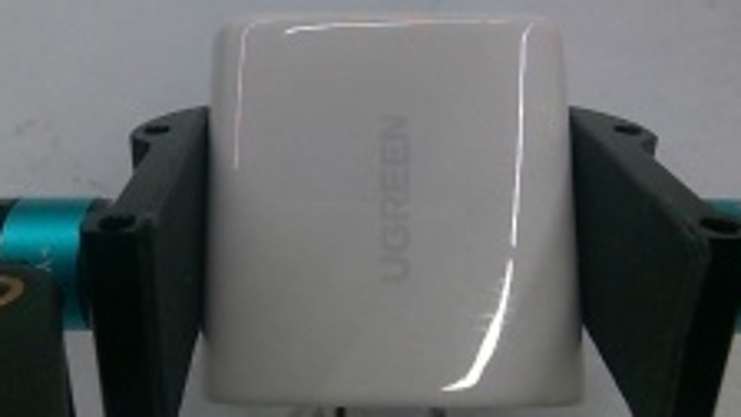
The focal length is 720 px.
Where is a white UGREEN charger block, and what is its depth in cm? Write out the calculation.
Location: (395, 292)
Edges: (393, 18), (393, 405)
Size in the image = 405 - 18 = 387 px
Real size: about 5.1 cm
Distance = focal length * real size / size in the image = 720 * 5.1 / 387 = 9.5 cm
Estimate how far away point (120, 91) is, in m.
0.153
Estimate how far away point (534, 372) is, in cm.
9.0
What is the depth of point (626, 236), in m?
0.083
